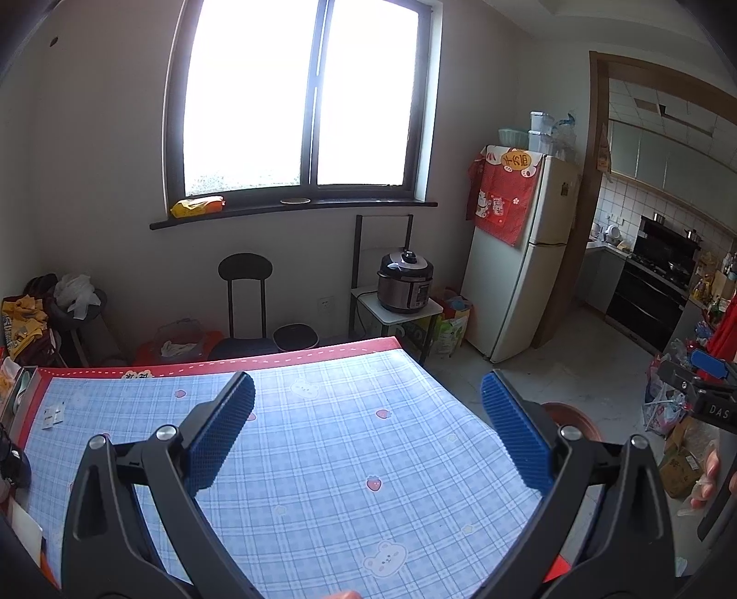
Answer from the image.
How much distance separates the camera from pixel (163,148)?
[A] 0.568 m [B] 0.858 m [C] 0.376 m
B
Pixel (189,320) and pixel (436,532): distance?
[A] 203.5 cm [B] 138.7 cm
B
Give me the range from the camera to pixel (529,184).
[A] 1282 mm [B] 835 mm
A
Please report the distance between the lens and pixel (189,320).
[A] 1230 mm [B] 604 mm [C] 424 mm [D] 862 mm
A
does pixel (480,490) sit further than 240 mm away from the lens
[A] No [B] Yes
B
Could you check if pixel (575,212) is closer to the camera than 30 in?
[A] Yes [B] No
B
